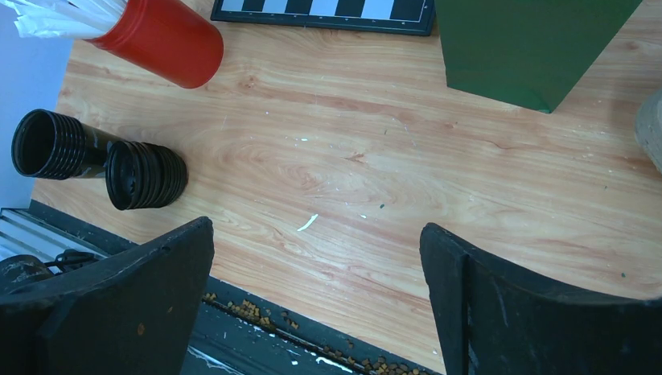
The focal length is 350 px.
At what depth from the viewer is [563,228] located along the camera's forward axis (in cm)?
33.7

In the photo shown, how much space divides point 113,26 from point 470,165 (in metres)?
0.416

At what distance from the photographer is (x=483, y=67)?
310mm

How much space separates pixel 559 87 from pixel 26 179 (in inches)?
34.93

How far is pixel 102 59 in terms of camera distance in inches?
23.55

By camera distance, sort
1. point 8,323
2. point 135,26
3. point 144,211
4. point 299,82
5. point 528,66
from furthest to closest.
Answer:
point 144,211, point 299,82, point 135,26, point 528,66, point 8,323

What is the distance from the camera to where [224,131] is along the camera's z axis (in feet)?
1.613

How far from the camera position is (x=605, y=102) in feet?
1.101

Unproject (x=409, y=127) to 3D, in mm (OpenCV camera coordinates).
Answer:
(91, -70, 400)

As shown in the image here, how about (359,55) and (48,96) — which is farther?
(48,96)

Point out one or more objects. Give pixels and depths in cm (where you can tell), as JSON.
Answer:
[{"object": "open cup", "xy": [52, 145]}, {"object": "lidded cup", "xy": [145, 175], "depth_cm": 44.3}]

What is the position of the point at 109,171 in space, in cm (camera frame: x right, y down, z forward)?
(-29.6, -2.2, 45.7)

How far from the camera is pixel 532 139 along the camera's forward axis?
354 mm

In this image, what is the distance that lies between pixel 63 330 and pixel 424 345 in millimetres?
370

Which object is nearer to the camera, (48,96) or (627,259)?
(627,259)

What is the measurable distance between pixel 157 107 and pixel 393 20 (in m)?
0.382

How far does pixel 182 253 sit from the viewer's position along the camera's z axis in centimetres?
11.9

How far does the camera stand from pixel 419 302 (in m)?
0.378
